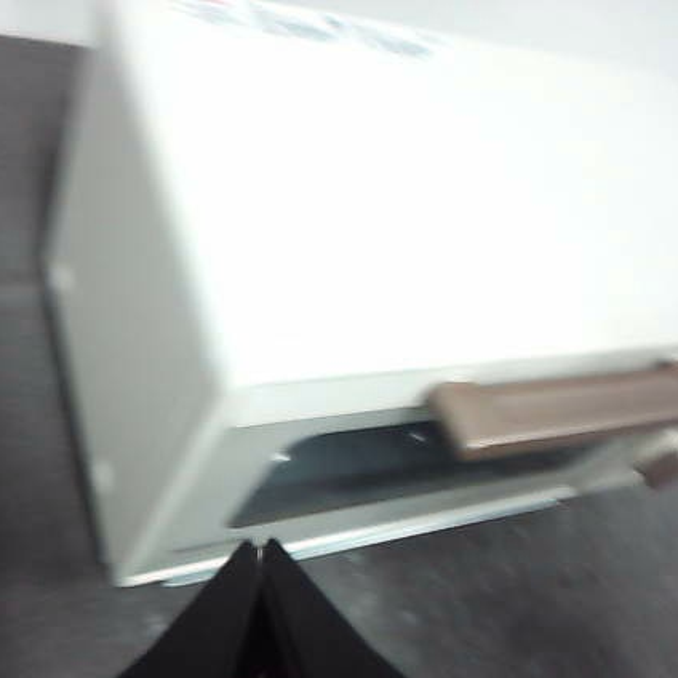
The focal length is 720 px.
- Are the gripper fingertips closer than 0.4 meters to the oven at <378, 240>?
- Yes.
